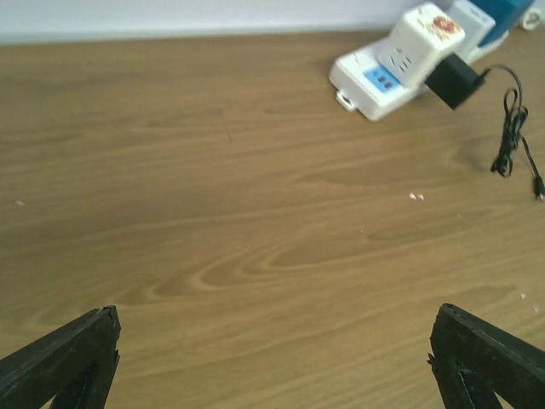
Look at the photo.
Question: In the camera image, which side of the black adapter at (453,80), right or left, is the one nearer the gripper?
a. right
b. left
Answer: b.

Question: Suppose the planner mirrors the frame horizontally. Which side, left or right, holds the black adapter?
a. right
b. left
Answer: b.

